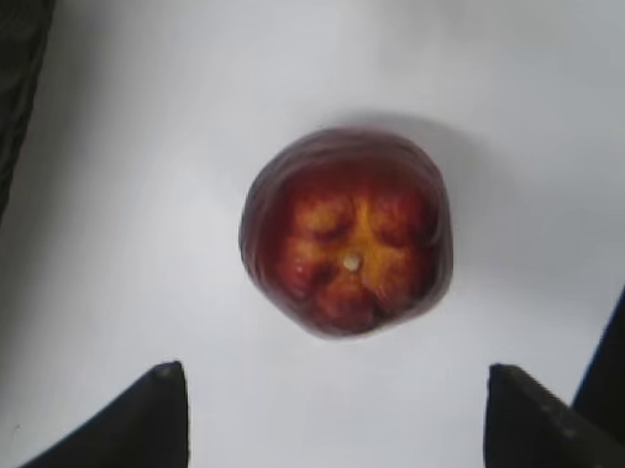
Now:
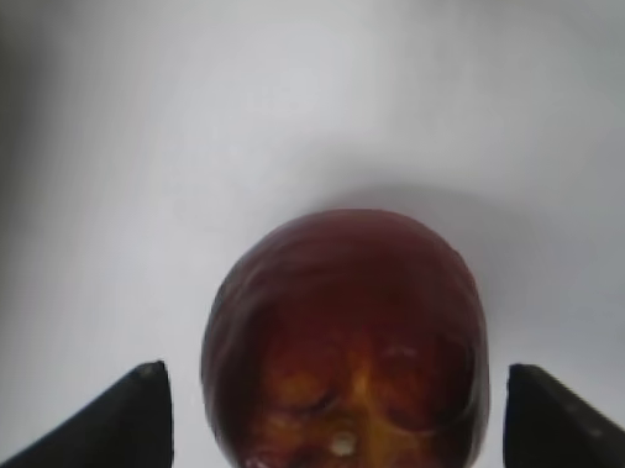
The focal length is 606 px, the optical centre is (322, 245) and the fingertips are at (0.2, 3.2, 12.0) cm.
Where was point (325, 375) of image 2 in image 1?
[339, 211]
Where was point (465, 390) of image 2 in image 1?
[432, 224]
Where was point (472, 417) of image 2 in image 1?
[438, 248]
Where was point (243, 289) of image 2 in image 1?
[275, 172]
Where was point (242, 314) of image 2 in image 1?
[275, 185]
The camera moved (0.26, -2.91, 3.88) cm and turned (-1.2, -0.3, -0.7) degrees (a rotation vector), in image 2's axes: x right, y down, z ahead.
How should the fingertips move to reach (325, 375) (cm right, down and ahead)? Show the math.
Same point in image 1: (339, 211)
Lens distortion: small
Corrected for the turn = (339, 211) rotated by (1.2, 0.3, 0.7) degrees = (343, 198)
Shift in y = 198 − 375 = -177 px
Pixels from centre = 198 − 245 = -47 px
Depth = (focal length × move down − pixels from centre × move ahead) ÷ shift = (606 × (-2.91) − (-47) × 3.88) ÷ (-177) = (-1763.46 − (-182.36)) ÷ (-177) = -1581.1 ÷ (-177) = 8.9 cm
Right of the camera = (x − centre x) × depth ÷ focal length = (325 − 322) × 8.9 ÷ 606 = 0.0 cm
Down from the camera = (y − centre y) × depth ÷ focal length = (375 − 245) × 8.9 ÷ 606 = 1.9 cm
Offset = (right, down, depth) − fingertips = (0.0, 1.9, 8.9) − (0.2, 3.2, 12.0) = (-0.2, -1.3, -3.1) cm
Would the fingertips close on that exact spot? no
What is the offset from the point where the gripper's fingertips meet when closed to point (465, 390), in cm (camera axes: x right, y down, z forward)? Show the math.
Same point in image 1: (432, 224)
Lens distortion: small
Corrected for the turn = (432, 224) rotated by (1.2, 0.3, 0.7) degrees = (436, 213)
Shift in y = 213 − 390 = -177 px
Pixels from centre = 213 − 245 = -32 px
Depth = (focal length × move down − pixels from centre × move ahead) ÷ shift = (606 × (-2.91) − (-32) × 3.88) ÷ (-177) = (-1763.46 − (-124.16)) ÷ (-177) = -1639.3 ÷ (-177) = 9.3 cm
Right of the camera = (x − centre x) × depth ÷ focal length = (465 − 322) × 9.3 ÷ 606 = 2.2 cm
Down from the camera = (y − centre y) × depth ÷ focal length = (390 − 245) × 9.3 ÷ 606 = 2.2 cm
Offset = (right, down, depth) − fingertips = (2.2, 2.2, 9.3) − (0.2, 3.2, 12.0) = (2.0, -1.0, -2.7) cm
Would the fingertips close on that exact spot? no
